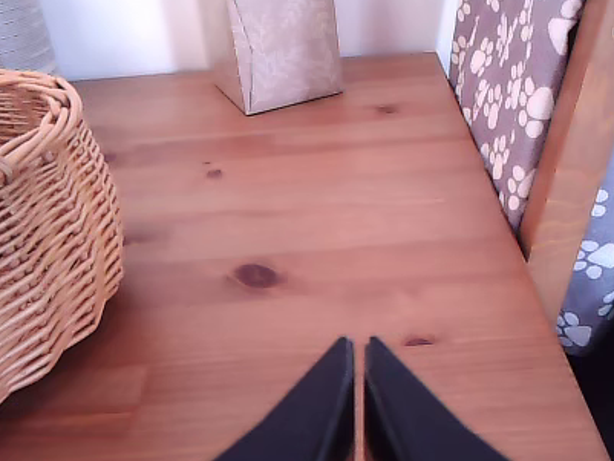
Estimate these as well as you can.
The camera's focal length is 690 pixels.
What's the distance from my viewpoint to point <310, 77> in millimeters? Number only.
634

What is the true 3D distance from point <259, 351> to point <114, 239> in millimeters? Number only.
97

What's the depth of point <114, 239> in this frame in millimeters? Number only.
369

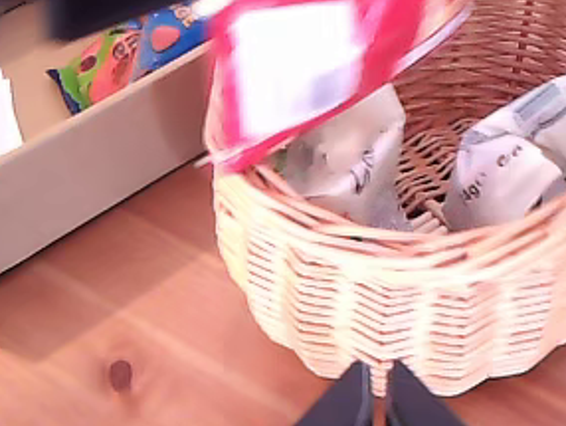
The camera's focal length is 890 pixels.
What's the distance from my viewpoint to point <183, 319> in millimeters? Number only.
445

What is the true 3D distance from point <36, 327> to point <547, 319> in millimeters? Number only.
256

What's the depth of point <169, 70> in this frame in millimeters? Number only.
446

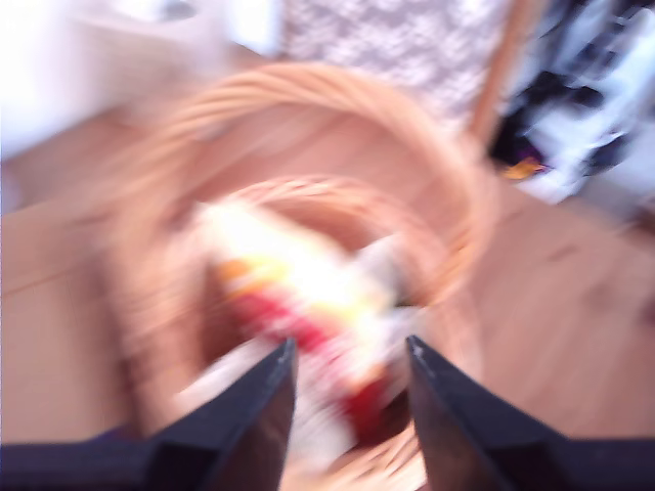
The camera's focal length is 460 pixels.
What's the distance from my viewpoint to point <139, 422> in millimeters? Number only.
336

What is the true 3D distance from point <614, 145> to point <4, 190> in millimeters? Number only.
1336

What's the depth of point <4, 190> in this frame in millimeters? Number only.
475

